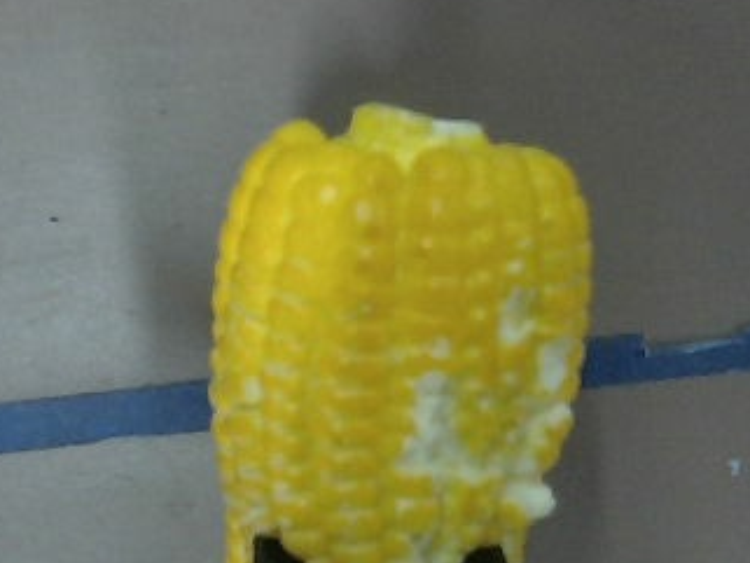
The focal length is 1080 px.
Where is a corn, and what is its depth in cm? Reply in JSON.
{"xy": [405, 267], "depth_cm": 12.8}
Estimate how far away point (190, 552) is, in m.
0.217
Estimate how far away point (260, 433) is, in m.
0.137
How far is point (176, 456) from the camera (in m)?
0.214
